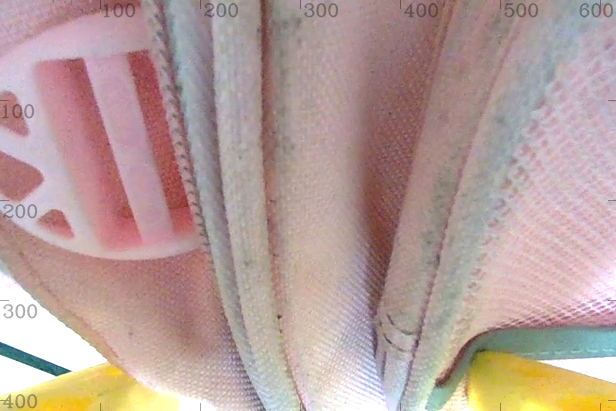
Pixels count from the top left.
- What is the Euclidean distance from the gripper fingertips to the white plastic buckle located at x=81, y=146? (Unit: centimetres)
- The white plastic buckle located at x=81, y=146 is 6.5 cm away.
